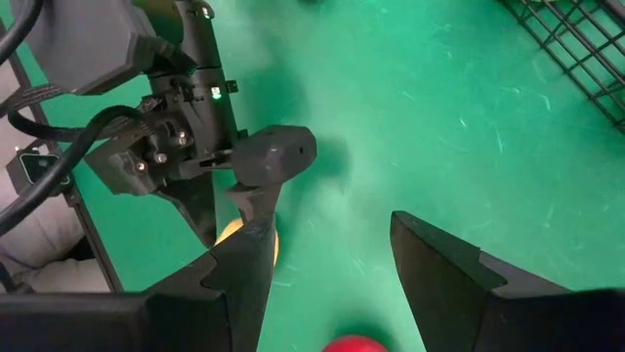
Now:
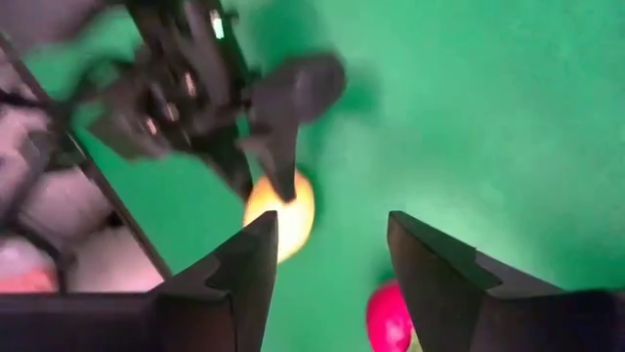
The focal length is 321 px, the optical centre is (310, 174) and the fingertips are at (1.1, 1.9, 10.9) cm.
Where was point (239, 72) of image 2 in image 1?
[228, 133]
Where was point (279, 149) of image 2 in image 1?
[260, 199]
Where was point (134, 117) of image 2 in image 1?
[128, 157]
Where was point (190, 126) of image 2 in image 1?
[175, 171]
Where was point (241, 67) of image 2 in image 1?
[231, 128]
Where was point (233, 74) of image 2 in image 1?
[222, 134]
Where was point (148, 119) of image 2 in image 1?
[140, 161]
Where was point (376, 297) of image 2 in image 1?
[330, 348]
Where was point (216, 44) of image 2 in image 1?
[212, 109]
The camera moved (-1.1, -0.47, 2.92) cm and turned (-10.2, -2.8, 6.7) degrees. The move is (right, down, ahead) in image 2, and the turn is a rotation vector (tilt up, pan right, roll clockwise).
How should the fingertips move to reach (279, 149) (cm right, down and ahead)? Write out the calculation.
Match in image 1: (260, 199)
Lens distortion: small
Without the rotation = (260, 199) rotated by (10.2, 2.8, -6.7) degrees = (276, 147)
Shift in x = 276 - 279 = -3 px, too small to triangulate
Estimated depth ≈ 22.4 cm
Right of the camera = (x - centre x) * depth / focal length = (279 - 310) * 22.4 / 321 = -2.2 cm
Down from the camera = (y - centre y) * depth / focal length = (149 - 174) * 22.4 / 321 = -1.7 cm
Offset = (right, down, depth) - fingertips = (-2.2, -1.7, 22.4) - (1.1, 1.9, 10.9) = (-3.3, -3.6, 11.5) cm
Is that point where the fingertips would close? no
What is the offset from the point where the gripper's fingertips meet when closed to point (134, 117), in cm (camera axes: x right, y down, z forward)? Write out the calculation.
Match in image 1: (128, 157)
Lens distortion: small
Without the rotation = (128, 157) rotated by (10.2, 2.8, -6.7) degrees = (141, 120)
Shift in x = 141 - 134 = 7 px, too small to triangulate
Estimated depth ≈ 17.3 cm
Right of the camera = (x - centre x) * depth / focal length = (134 - 310) * 17.3 / 321 = -9.5 cm
Down from the camera = (y - centre y) * depth / focal length = (117 - 174) * 17.3 / 321 = -3.1 cm
Offset = (right, down, depth) - fingertips = (-9.5, -3.1, 17.3) - (1.1, 1.9, 10.9) = (-10.6, -5.0, 6.4) cm
Is that point where the fingertips would close? no
